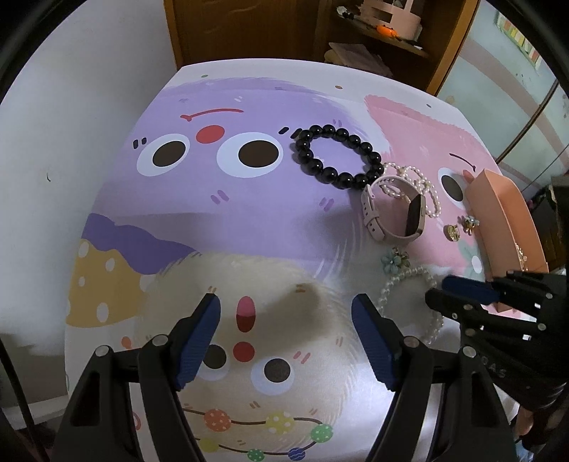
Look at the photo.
The z-distance from the camera to point column 196, row 93 is 25.8 centimeters.
Point column 207, row 388 appears at a camera distance of 12.3 centimeters.
The distance from the camera to point column 127, row 228 is 16.8 centimeters.
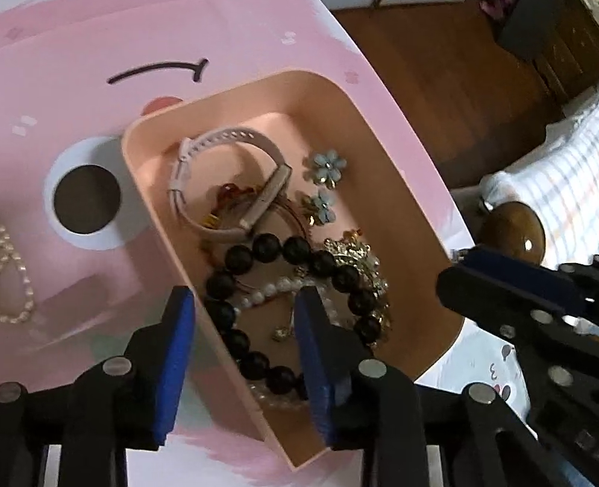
The z-distance from the camera to point column 62, row 22 is 19.6 centimeters.
Point column 508, row 91 appears at a camera distance of 151.7 centimeters.
The distance from the camera to point column 107, row 323 is 17.3 centimeters.
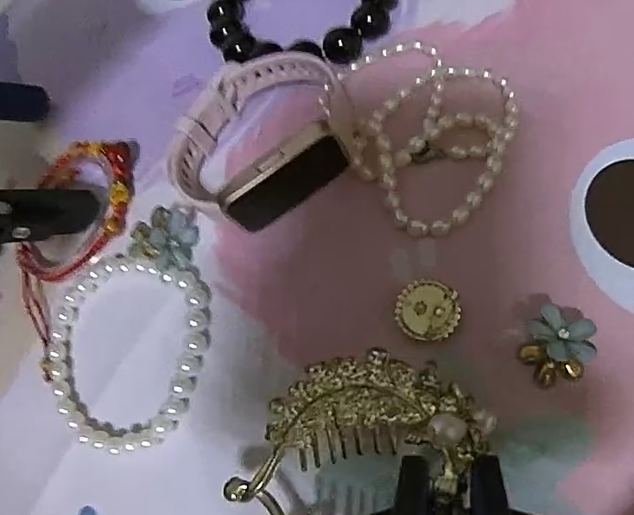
The z-distance from the camera to point column 413, row 101 is 18.5 centimeters.
Point column 483, row 124 appears at a camera distance of 17.3 centimeters.
The distance from the camera to point column 77, row 122 is 23.7 centimeters.
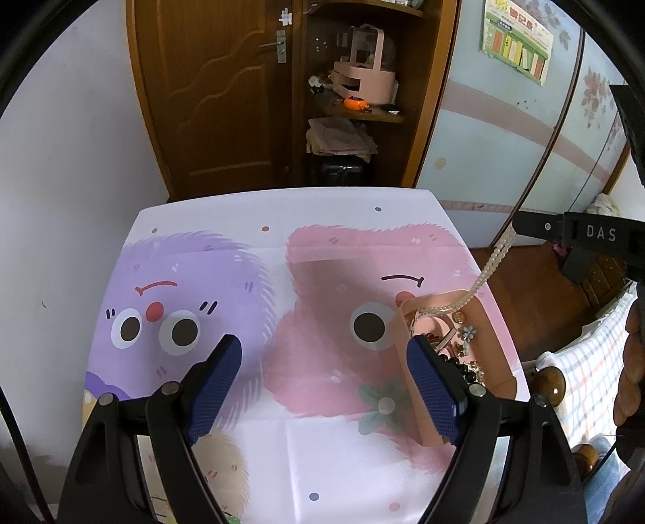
The z-distance from the camera to point column 273, row 317 is 31.7 centimeters.
Point column 156, row 400 appears at a camera distance of 6.2 centimeters.
The distance from the camera to point column 177, row 92 is 89.1 centimeters.
